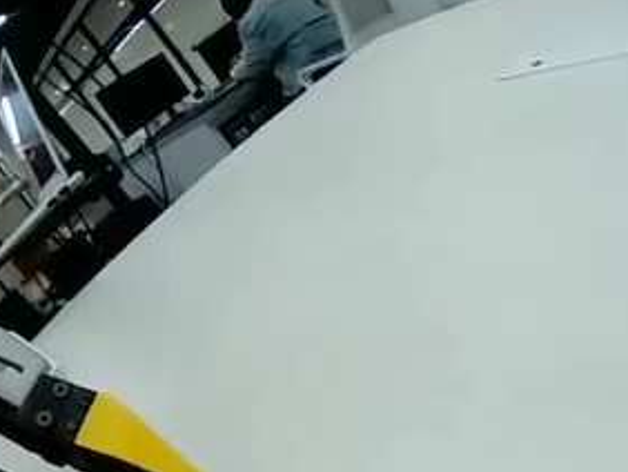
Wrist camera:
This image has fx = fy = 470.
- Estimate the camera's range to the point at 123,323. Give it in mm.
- approximately 364 millimeters
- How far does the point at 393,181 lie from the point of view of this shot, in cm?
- approximately 32.0 centimeters
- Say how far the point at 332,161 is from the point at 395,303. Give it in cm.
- approximately 23.9 centimeters
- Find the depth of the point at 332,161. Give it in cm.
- approximately 42.5 centimeters
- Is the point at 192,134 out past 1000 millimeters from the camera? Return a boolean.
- true
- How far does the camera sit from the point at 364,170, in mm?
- approximately 366 millimeters
